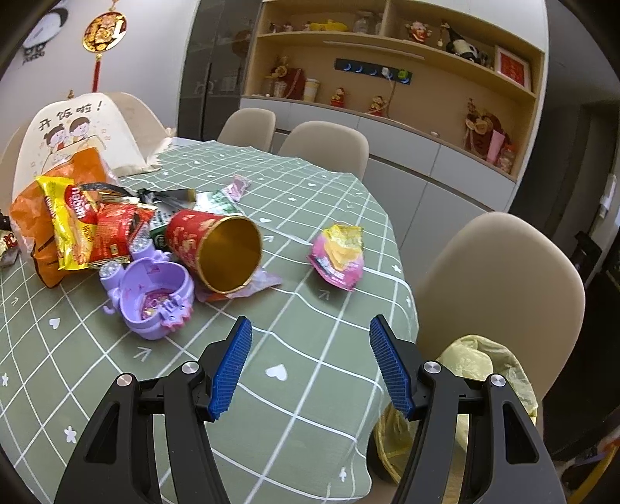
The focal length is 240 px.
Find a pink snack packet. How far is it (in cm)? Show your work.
Location: (339, 256)
Opposite edges: (310, 251), (364, 260)
Span in pixels = √((364 − 310)² + (260 − 251)²) = 55 px
Actual span ≈ 6.1 cm
Distance from the camera = focal length × actual span ÷ span in pixels = 240 × 6.1 ÷ 55 = 26.6 cm
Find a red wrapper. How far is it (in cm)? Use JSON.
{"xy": [114, 233], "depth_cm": 15.4}
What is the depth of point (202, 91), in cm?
139.9
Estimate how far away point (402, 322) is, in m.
0.231
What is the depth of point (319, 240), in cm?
26.8
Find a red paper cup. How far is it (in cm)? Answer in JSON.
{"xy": [215, 248], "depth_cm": 18.5}
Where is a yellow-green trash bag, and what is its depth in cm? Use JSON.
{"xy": [481, 368], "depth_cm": 22.2}
